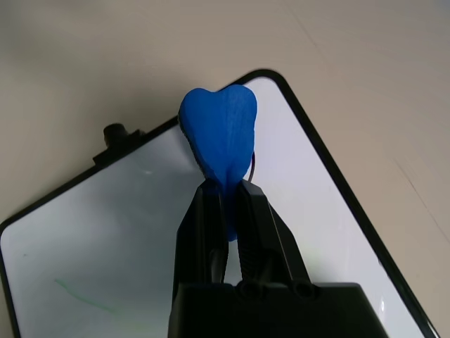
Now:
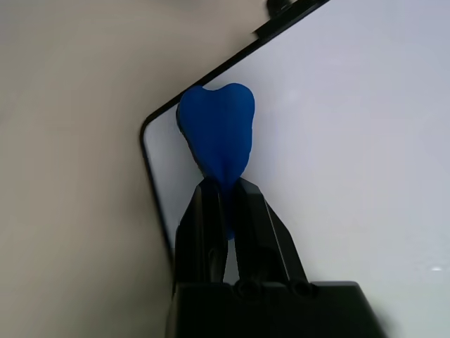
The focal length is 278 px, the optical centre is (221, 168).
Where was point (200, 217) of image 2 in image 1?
on the gripper
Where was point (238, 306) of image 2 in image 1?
on the gripper
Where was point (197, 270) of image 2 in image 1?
on the gripper
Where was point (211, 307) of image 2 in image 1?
on the gripper
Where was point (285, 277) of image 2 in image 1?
on the gripper
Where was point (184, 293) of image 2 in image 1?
on the gripper
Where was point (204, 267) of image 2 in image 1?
on the gripper
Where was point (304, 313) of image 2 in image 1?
on the gripper
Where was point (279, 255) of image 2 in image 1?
on the gripper
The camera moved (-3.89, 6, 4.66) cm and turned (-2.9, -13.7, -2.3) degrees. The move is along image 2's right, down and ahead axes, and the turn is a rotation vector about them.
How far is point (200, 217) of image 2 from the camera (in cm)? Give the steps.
Match in image 1: it moves with the camera, so can't triangulate
Depth by eye ≈ 9.4 cm
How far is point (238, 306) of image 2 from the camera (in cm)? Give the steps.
Match in image 1: it moves with the camera, so can't triangulate
Depth by eye ≈ 6.3 cm
